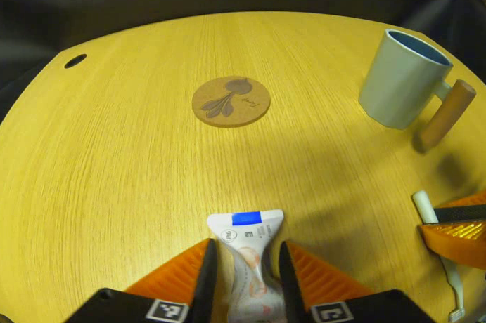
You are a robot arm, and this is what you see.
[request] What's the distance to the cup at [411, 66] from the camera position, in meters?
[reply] 0.15 m
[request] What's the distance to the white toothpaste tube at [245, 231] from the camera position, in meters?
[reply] 0.14 m
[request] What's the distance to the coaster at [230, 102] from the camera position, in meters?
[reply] 0.23 m
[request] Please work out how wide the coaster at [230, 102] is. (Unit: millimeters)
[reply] 86 mm
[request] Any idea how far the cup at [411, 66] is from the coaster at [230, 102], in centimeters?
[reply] 19 cm
